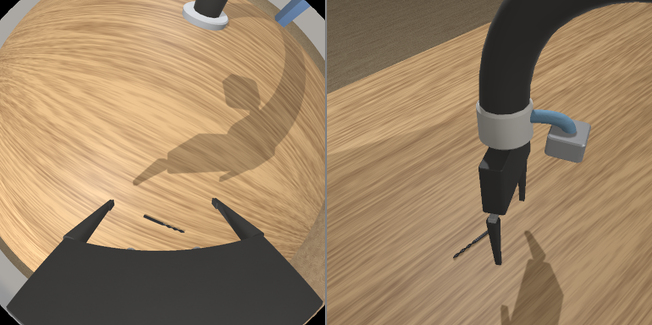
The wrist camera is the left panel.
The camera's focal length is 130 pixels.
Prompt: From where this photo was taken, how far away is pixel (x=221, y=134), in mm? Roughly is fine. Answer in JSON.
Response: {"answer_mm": 172}

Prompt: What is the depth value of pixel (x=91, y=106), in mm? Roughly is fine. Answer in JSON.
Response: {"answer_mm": 162}

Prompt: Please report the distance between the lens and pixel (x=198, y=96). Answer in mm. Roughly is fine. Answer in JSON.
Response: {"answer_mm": 165}

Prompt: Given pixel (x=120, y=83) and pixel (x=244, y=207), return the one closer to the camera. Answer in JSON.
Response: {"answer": "pixel (x=120, y=83)"}

